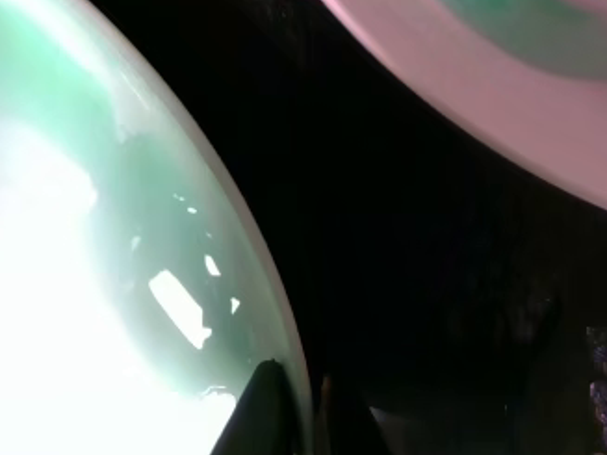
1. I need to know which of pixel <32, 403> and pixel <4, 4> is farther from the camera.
pixel <32, 403>
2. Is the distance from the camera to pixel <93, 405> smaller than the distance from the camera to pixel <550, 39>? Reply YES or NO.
NO
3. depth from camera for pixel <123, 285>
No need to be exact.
roughly 4 inches
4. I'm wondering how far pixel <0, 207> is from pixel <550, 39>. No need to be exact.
roughly 4 inches
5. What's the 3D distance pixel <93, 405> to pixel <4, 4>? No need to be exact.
roughly 3 inches
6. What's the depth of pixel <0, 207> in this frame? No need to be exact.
roughly 4 inches
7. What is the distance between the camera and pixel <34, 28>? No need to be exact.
roughly 3 inches
